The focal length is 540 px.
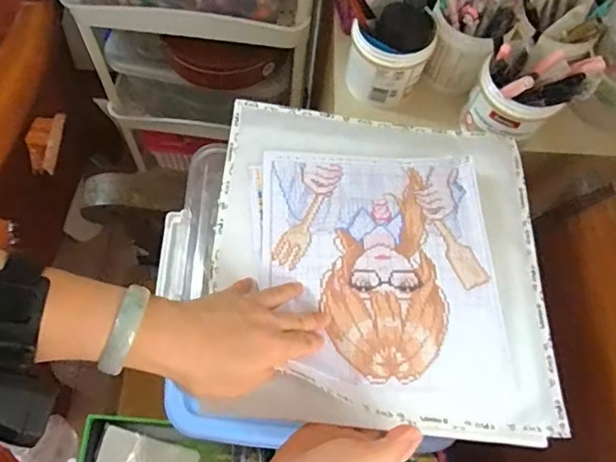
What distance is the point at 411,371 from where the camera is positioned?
17.85 inches

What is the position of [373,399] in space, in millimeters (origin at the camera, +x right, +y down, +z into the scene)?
(51, 132, 435)

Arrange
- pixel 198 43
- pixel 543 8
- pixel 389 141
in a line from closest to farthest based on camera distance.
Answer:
pixel 389 141 → pixel 543 8 → pixel 198 43

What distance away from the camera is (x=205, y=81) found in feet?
2.841

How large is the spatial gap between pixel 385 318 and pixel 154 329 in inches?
8.16

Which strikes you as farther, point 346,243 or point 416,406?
point 346,243

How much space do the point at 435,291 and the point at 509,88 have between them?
0.241m

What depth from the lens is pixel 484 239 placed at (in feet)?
1.692

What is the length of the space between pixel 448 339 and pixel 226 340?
20.4 centimetres

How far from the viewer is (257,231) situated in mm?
495

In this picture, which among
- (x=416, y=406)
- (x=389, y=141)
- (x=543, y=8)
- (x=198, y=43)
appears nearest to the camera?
(x=416, y=406)

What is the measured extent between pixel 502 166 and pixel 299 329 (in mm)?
289

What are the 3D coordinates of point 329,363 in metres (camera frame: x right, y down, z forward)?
(0.017, 0.105, 0.438)

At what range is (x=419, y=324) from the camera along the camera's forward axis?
47.0cm

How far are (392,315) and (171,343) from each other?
0.203m

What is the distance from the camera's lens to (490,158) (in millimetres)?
567

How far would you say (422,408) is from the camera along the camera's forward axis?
0.444 m

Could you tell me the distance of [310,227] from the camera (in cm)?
50.6

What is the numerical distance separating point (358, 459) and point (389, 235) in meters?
0.203

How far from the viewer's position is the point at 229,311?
377 millimetres

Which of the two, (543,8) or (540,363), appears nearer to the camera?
(540,363)

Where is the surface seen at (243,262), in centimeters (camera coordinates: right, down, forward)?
(-5.8, 2.8, 47.8)
